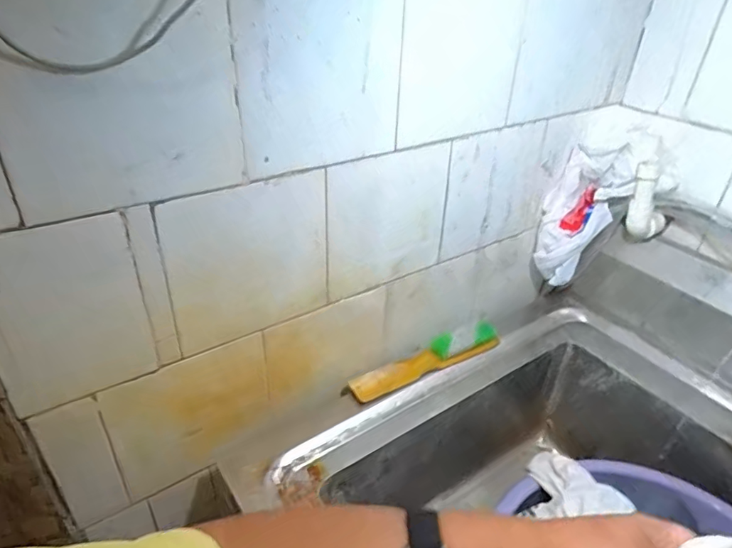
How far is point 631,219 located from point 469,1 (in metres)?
0.342

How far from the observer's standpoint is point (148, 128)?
345 mm

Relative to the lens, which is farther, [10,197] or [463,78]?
[463,78]

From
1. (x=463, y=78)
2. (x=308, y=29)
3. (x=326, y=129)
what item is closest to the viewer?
(x=308, y=29)

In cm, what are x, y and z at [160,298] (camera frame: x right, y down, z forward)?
(-16.8, 2.0, 41.3)

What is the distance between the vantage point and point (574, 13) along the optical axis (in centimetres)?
53.5

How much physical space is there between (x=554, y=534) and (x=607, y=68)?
529 mm

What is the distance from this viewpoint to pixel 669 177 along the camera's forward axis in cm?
61.1

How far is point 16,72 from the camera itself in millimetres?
304

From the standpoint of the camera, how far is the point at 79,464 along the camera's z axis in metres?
0.441

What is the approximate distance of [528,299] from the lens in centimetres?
73.1

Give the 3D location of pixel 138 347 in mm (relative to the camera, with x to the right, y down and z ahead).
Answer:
(-189, 61, 420)

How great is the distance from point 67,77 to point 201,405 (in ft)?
1.013

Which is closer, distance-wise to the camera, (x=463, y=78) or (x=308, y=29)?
(x=308, y=29)

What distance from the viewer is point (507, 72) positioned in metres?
0.521

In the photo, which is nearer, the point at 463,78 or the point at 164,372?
the point at 164,372

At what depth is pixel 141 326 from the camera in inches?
16.24

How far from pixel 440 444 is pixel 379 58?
1.417 feet

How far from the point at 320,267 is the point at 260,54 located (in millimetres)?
201

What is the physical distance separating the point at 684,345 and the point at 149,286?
627 mm

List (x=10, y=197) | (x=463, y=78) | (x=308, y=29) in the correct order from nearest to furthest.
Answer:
(x=10, y=197), (x=308, y=29), (x=463, y=78)

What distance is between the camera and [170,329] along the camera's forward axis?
429mm

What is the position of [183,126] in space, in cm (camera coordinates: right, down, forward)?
(-13.0, -10.5, 35.9)
